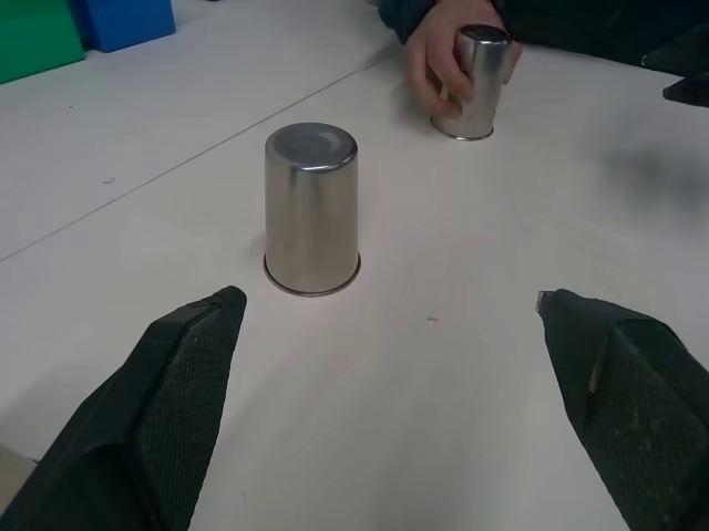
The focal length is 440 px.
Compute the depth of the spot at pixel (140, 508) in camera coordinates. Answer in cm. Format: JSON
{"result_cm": 6.1}
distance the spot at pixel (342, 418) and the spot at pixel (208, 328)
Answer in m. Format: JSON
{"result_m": 0.131}
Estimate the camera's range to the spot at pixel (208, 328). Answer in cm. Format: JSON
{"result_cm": 8.2}
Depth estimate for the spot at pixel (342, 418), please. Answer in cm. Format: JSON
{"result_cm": 19.7}
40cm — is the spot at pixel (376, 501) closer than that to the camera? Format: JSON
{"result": true}
